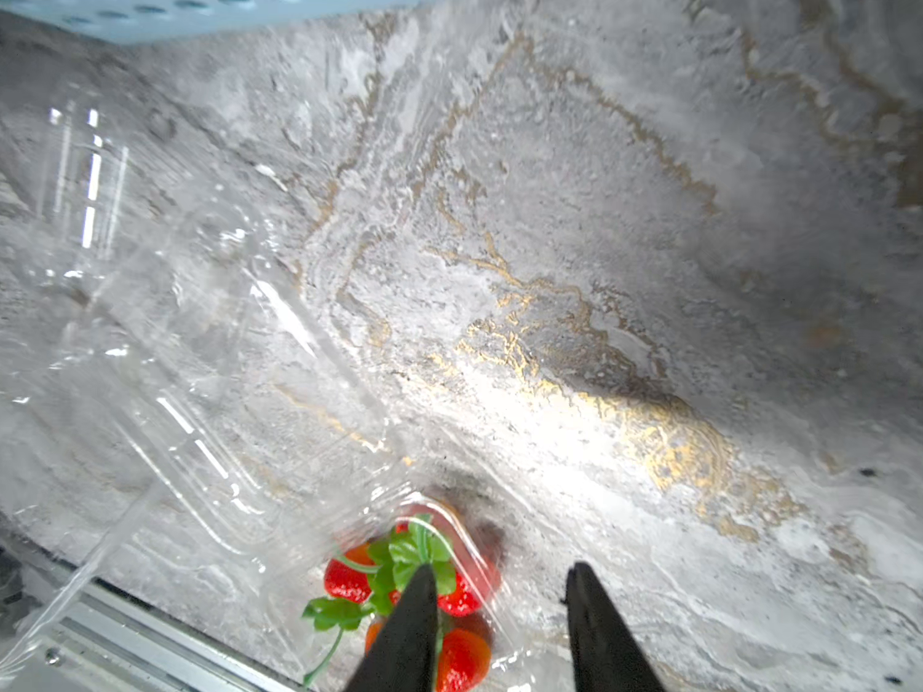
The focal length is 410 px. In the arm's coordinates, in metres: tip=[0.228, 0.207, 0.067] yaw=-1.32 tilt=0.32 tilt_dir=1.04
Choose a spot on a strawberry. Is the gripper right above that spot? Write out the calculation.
Strawberry: pixel (464, 658)
Going straight down, the gripper lands at: (549, 464)
Offset right in the picture ≈ -0.030 m
Offset up in the picture ≈ -0.076 m
Picture right, in the arm's axes = (cos(yaw), sin(yaw)) = (cos(-1.32), sin(-1.32)) = (0.248, -0.969)
Picture up, in the arm's axes = (-sin(yaw), cos(yaw)) = (0.969, 0.248)
Move = offset right × picture right + offset up × picture up = -0.030 × (0.248, -0.969) + (-0.076) × (0.969, 0.248) = (-0.081, 0.010) m
Target = tip + move = (0.228, 0.207) + (-0.081, 0.010) = (0.147, 0.217) m
Length of the move = √((-0.081)² + 0.010²) = 0.082 m
Lined up (within 0.02 m)? 0.082 ≥ 0.02, so no
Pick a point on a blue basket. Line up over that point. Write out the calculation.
Blue basket: pixel (140, 26)
Going straight down, the gripper lands at: (549, 464)
Offset right in the picture ≈ -0.133 m
Offset up in the picture ≈ 0.136 m
Picture right, in the arm's axes = (cos(yaw), sin(yaw)) = (cos(-1.32), sin(-1.32)) = (0.248, -0.969)
Picture up, in the arm's axes = (-sin(yaw), cos(yaw)) = (0.969, 0.248)
Move = offset right × picture right + offset up × picture up = -0.133 × (0.248, -0.969) + 0.136 × (0.969, 0.248) = (0.099, 0.163) m
Target = tip + move = (0.228, 0.207) + (0.099, 0.163) = (0.327, 0.370) m
Length of the move = √(0.099² + 0.163²) = 0.191 m
Lined up before moving (within 0.02 m)? 0.191 ≥ 0.02, so no
